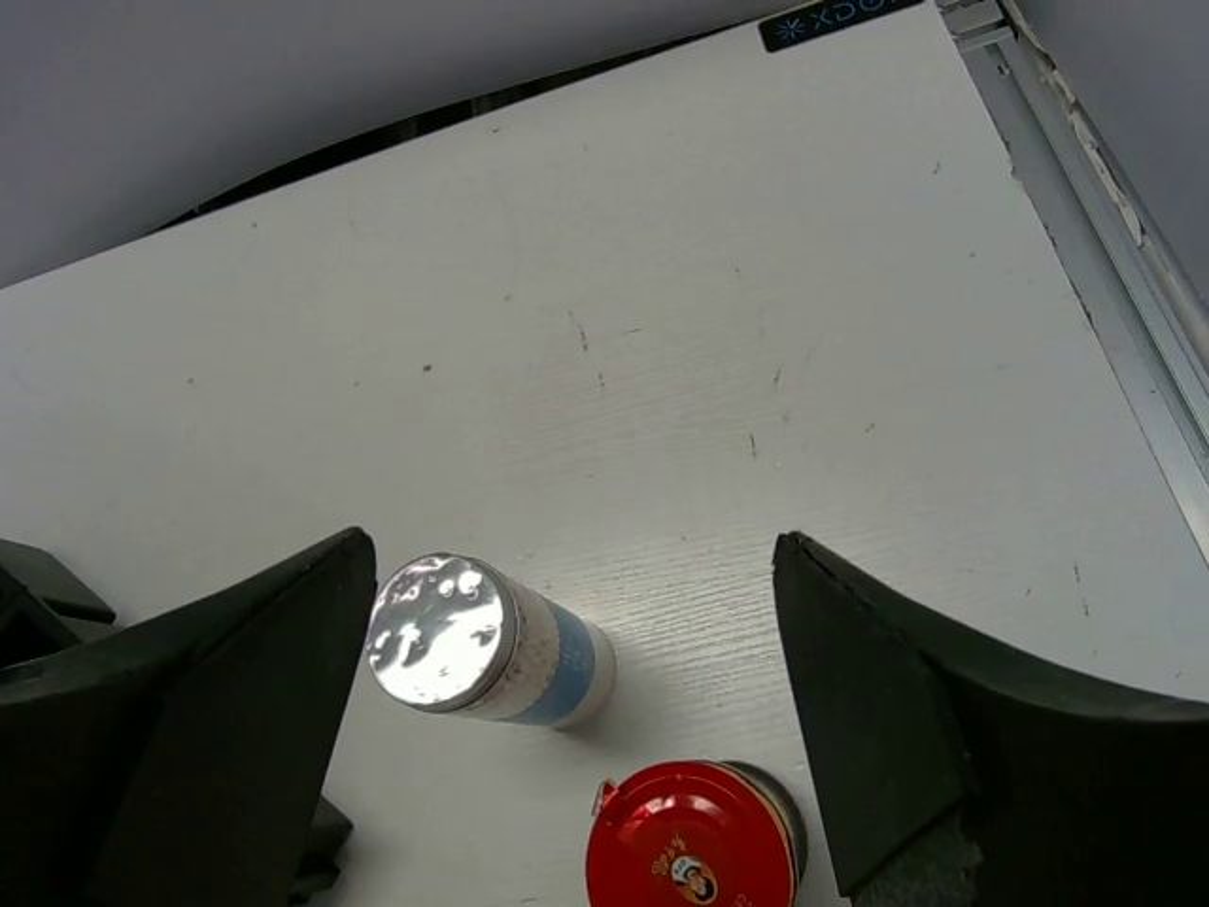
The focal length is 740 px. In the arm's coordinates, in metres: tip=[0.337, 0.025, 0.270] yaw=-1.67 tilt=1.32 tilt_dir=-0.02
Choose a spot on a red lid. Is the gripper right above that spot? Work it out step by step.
Red lid: at (686, 832)
Where the gripper would land: (742, 694)
Gap right in the picture ≈ -0.002 m
Gap up in the picture ≈ -0.058 m
Picture right, in the arm's axes = (cos(yaw), sin(yaw)) = (cos(-1.67), sin(-1.67)) = (-0.099, -0.995)
Picture up, in the arm's axes = (-sin(yaw), cos(yaw)) = (0.995, -0.099)
Move = gap right × picture right + gap up × picture up = -0.002 × (-0.099, -0.995) + (-0.058) × (0.995, -0.099) = (-0.058, 0.008) m
New position = tip + move = (0.337, 0.025) + (-0.058, 0.008) = (0.279, 0.033) m
Distance to move = √((-0.058)² + 0.008²) = 0.059 m
Lined up (within 0.02 m)? 0.059 ≥ 0.02, so no
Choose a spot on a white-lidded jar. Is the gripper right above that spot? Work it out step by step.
White-lidded jar: at (463, 641)
Where the gripper would land: (742, 694)
Gap right in the picture ≈ -0.080 m
Gap up in the picture ≈ 0.004 m
Picture right, in the arm's axes = (cos(yaw), sin(yaw)) = (cos(-1.67), sin(-1.67)) = (-0.099, -0.995)
Picture up, in the arm's axes = (-sin(yaw), cos(yaw)) = (0.995, -0.099)
Move = gap right × picture right + gap up × picture up = -0.080 × (-0.099, -0.995) + 0.004 × (0.995, -0.099) = (0.012, 0.079) m
New position = tip + move = (0.337, 0.025) + (0.012, 0.079) = (0.349, 0.104) m
Distance to move = √(0.012² + 0.079²) = 0.080 m
Lined up (within 0.02 m)? 0.080 ≥ 0.02, so no
